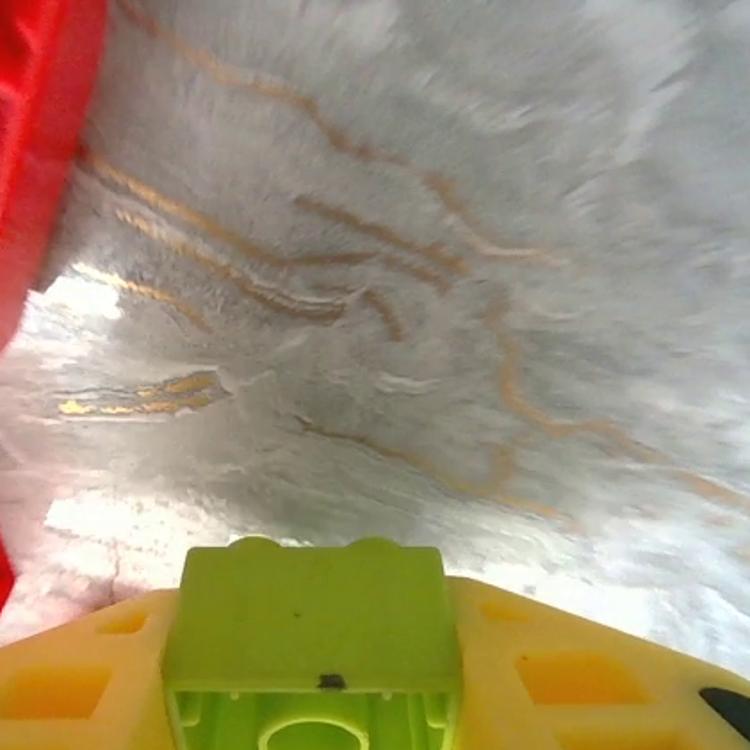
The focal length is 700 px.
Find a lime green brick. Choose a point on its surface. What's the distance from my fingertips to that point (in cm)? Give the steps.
Where the fingertips would meet: pixel (311, 620), depth ≈ 9.3 cm
Lime green brick: pixel (310, 667), depth ≈ 7.3 cm
Forward = object depth − fingertip depth = 7.3 − 9.3 = -2.0 cm
Right of the fingertips ≈ 0.0 cm
Down from the fingertips ≈ -0.3 cm
Distance = √(forward² + right² + down²) = √((-2.0)² + 0.0² + (-0.3)²) = 2.0 cm
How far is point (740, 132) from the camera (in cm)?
7.6
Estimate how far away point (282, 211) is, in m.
0.082
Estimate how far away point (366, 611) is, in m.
0.078
